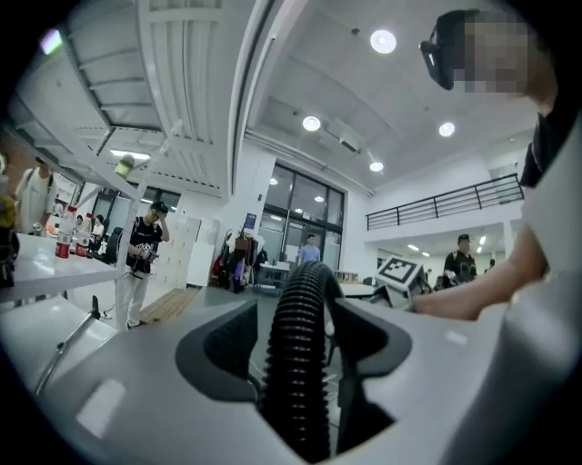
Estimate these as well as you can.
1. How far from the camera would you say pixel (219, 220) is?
Approx. 3.68 m.
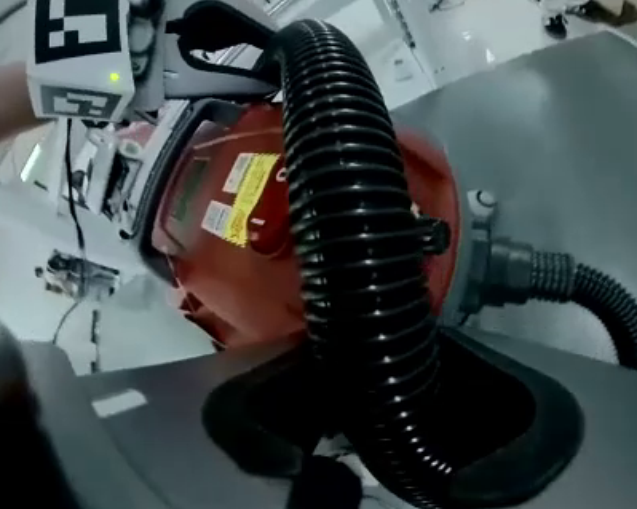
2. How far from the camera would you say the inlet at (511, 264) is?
Approx. 0.17 m.
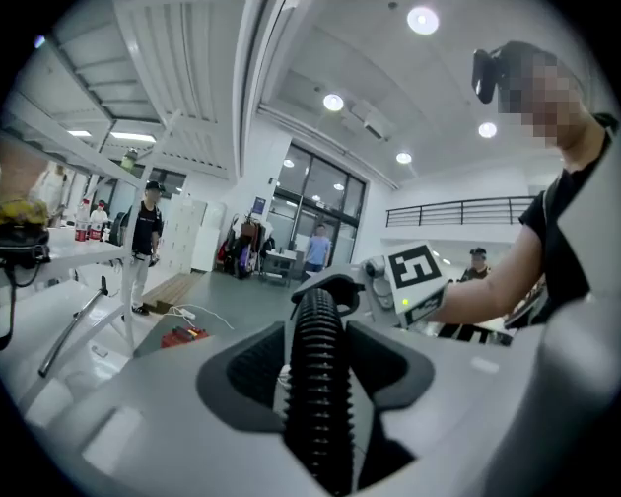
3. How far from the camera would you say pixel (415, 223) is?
Approx. 4.89 m.
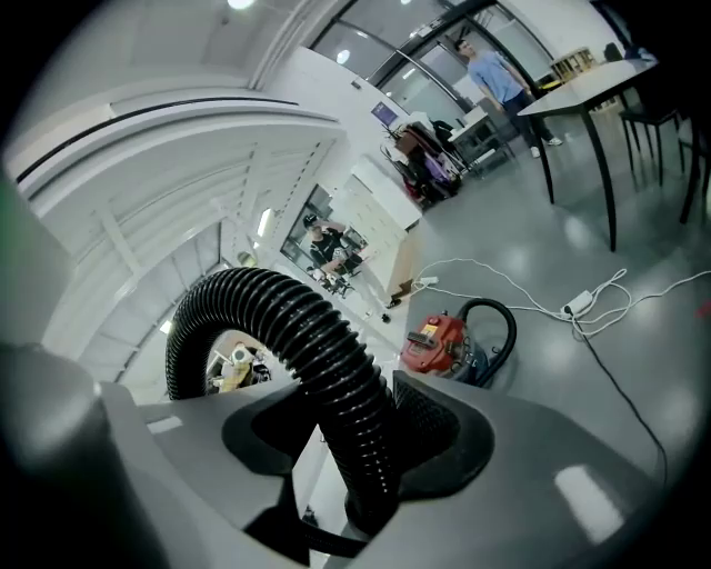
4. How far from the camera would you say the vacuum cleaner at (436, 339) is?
Approx. 0.59 m.
